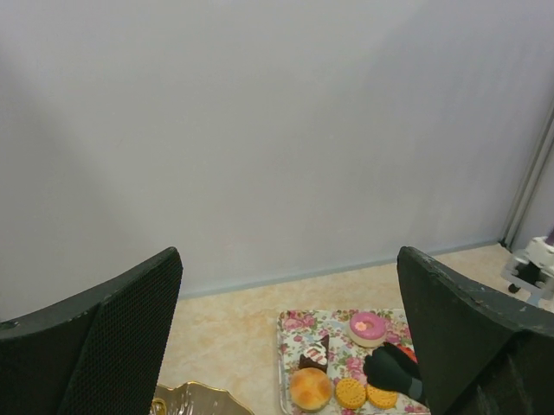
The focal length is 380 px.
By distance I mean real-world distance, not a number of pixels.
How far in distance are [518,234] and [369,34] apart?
0.70 m

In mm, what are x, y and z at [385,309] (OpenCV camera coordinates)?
(219, 205, 744)

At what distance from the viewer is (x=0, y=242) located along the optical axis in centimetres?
64.0

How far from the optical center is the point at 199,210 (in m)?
0.71

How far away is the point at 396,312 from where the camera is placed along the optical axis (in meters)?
0.73

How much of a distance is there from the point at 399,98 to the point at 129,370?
0.72m

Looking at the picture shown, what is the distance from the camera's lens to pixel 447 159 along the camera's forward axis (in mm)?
822

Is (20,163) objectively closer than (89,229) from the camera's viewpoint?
Yes

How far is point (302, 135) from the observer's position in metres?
0.70

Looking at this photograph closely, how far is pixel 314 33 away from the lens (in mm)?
612

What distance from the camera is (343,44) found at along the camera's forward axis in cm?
63.5

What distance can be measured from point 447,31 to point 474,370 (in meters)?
0.74

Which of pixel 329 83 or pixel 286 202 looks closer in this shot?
pixel 329 83

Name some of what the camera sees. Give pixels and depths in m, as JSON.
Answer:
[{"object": "bun", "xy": [311, 387], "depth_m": 0.552}, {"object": "chocolate slice", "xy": [315, 354], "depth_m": 0.605}, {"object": "pink doughnut", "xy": [368, 327], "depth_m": 0.661}]

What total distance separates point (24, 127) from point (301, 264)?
57.3cm

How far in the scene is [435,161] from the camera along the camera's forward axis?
817 mm

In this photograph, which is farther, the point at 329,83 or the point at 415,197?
the point at 415,197

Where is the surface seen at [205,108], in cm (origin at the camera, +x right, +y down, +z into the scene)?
(-11.8, -16.4, 62.5)
